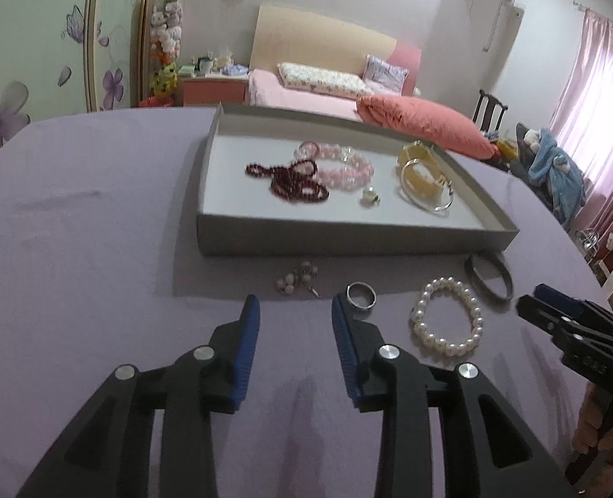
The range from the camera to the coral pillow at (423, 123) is 1091 millimeters.
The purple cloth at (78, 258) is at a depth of 136 millimeters.
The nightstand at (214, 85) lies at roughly 1500 millimeters from the camera.
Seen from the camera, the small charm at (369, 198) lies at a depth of 250 millimeters.
